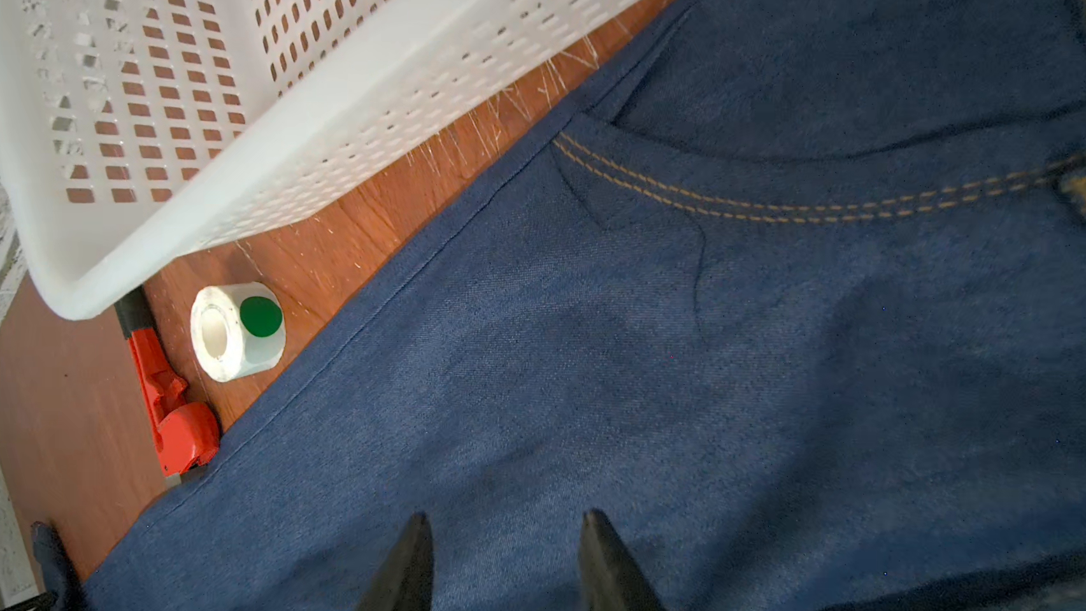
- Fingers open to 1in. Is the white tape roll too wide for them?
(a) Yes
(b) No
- (a) Yes
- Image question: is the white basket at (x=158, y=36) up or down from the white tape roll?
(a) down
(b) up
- (b) up
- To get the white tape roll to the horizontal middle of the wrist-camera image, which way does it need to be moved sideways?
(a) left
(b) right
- (b) right
